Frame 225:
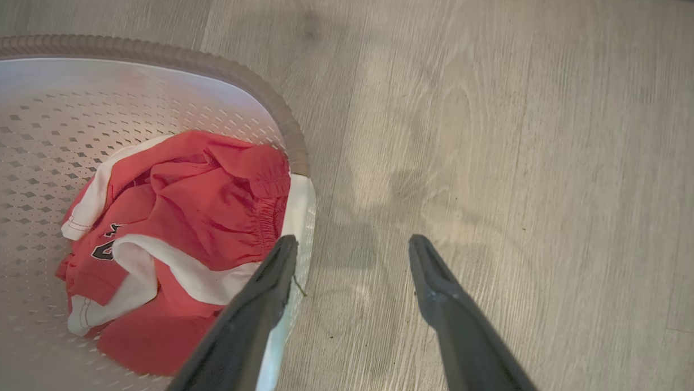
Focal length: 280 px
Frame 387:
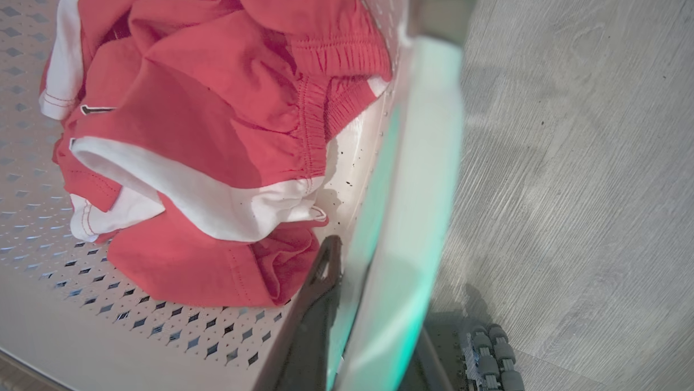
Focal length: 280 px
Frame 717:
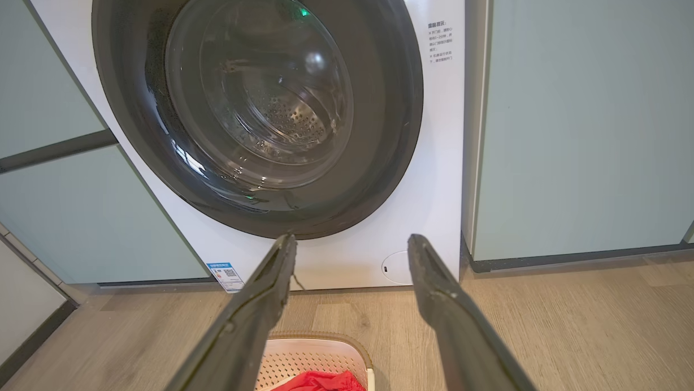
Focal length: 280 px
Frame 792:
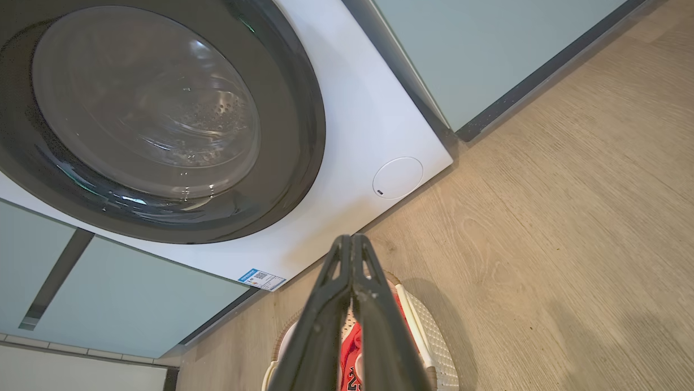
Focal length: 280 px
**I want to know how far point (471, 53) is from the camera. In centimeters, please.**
approx. 46.3 centimetres

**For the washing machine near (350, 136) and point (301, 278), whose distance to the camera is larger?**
point (301, 278)

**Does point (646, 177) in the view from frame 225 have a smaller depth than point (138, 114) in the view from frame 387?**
nope

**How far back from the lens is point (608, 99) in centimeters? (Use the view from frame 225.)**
approx. 28.1 centimetres

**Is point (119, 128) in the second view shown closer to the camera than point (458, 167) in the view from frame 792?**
yep

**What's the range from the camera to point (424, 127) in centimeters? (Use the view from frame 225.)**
approx. 29.1 centimetres

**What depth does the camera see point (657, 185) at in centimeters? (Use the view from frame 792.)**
approx. 37.6 centimetres

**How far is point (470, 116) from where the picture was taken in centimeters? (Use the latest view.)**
approx. 54.6 centimetres

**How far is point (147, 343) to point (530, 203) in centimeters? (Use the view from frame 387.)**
approx. 40.5 centimetres

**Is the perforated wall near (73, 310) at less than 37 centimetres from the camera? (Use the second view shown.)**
yep

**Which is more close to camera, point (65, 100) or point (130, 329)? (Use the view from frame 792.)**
point (65, 100)

